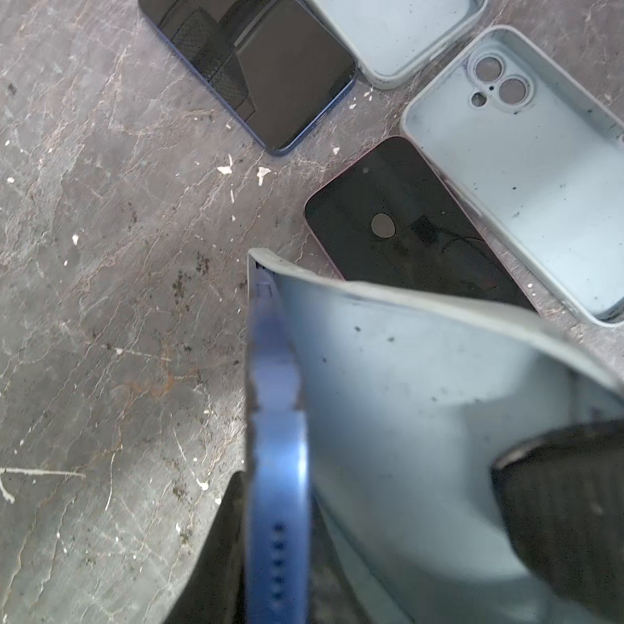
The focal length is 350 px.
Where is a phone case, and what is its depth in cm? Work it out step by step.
Pixel: (596, 213)
Edges: (500, 238), (617, 119)
Span in the image = sqrt((617 - 500)^2 + (238 - 119)^2) = 167 px
True span: about 8.2 cm
Depth = focal length * true span / span in the image = 350 * 8.2 / 167 = 17.2 cm
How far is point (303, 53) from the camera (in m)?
0.215
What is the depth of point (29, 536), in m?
0.225
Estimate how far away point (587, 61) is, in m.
0.188
